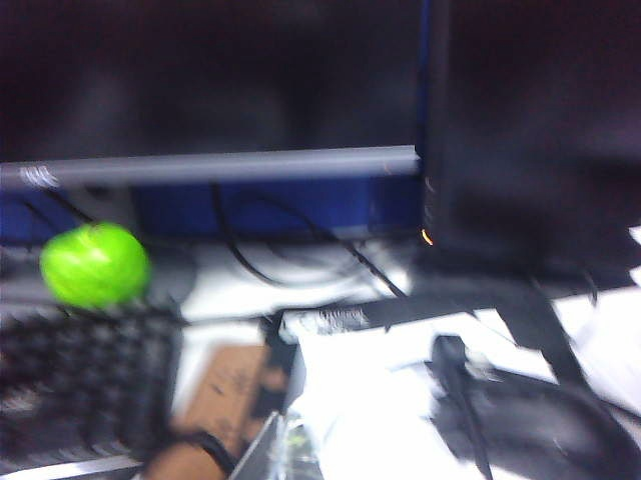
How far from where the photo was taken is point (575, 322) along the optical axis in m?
0.379

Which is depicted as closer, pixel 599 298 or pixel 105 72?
pixel 105 72

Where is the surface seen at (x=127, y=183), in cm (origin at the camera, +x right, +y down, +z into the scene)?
(-16.5, -4.6, 38.0)

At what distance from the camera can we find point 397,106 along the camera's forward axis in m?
0.369

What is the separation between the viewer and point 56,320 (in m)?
0.355

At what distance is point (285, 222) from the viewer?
57.7 centimetres

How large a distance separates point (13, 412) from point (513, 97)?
415 millimetres

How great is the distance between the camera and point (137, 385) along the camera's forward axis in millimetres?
296

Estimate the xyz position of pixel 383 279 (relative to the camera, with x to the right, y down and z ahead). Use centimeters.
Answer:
(5.7, 4.1, 45.4)

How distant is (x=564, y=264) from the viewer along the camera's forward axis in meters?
0.420

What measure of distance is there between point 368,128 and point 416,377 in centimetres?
20.0

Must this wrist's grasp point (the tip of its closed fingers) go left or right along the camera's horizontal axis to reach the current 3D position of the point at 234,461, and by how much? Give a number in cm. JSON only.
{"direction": "left", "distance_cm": 3.9}

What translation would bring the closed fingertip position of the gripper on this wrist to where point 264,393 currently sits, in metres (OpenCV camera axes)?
(-0.030, 0.062, 0.195)

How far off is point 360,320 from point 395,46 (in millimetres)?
231

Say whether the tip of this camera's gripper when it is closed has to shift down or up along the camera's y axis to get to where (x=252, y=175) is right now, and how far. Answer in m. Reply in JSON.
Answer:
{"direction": "up", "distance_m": 0.090}

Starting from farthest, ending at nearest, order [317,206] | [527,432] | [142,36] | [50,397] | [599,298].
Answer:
[317,206], [599,298], [142,36], [50,397], [527,432]

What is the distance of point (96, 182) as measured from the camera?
376 millimetres

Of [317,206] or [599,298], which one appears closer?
[599,298]

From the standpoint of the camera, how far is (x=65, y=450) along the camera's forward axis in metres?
0.263

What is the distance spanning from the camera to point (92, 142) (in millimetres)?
366

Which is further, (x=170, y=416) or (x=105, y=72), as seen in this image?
(x=105, y=72)

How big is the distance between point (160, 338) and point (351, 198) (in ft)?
1.011

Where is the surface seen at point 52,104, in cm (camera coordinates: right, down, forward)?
(-21.1, -10.4, 35.3)

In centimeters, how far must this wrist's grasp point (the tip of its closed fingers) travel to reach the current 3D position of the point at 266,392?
20.7

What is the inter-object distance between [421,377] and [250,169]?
0.212 m

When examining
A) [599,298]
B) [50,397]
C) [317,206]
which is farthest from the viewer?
[317,206]

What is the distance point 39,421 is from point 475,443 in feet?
0.859
